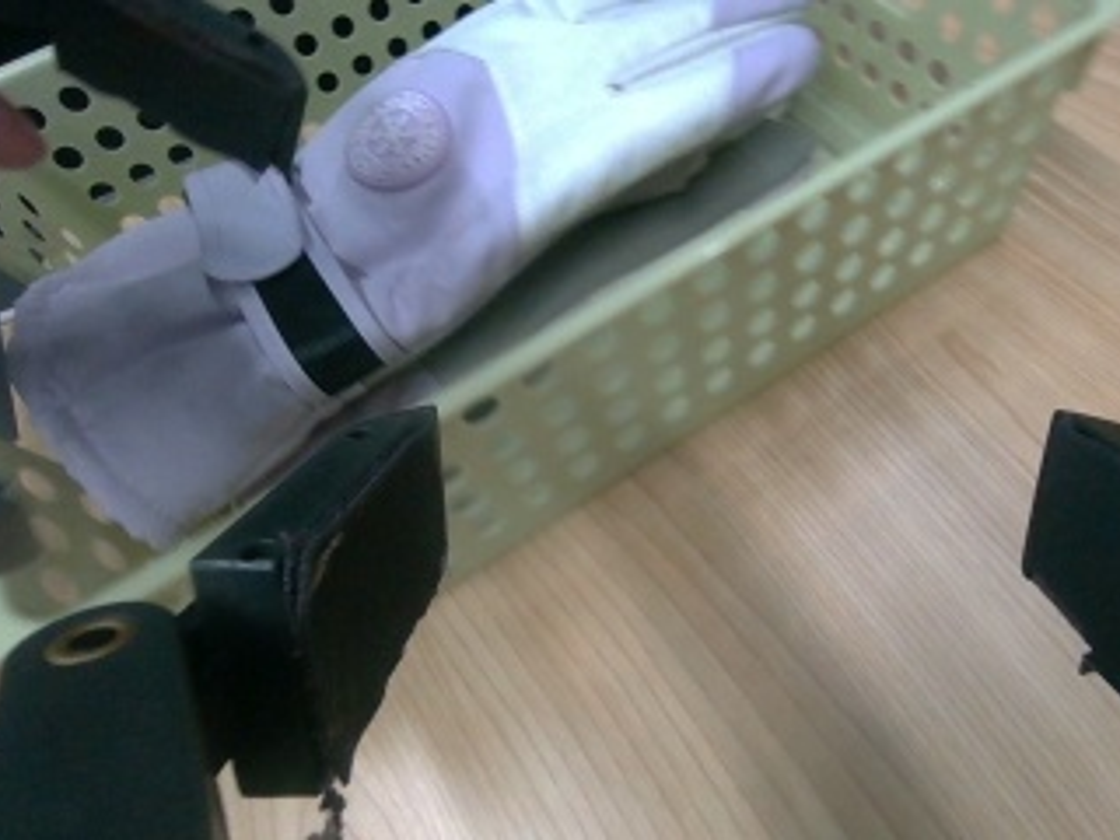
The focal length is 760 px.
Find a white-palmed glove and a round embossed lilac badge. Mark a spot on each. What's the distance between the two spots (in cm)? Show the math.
White-palmed glove: at (215, 327), depth ≈ 18.8 cm
Round embossed lilac badge: at (400, 134), depth ≈ 20.6 cm
Offset in the image plane ≈ 6.8 cm
Depth offset = 20.6 - 18.8 = 1.8 cm
Straight-line distance = sqrt(offset in the image plane^2 + depth offset^2) = sqrt(6.8^2 + 1.8^2) = 7.0 cm
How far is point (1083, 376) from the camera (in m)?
0.23
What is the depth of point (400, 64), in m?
0.22
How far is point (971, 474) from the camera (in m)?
0.21
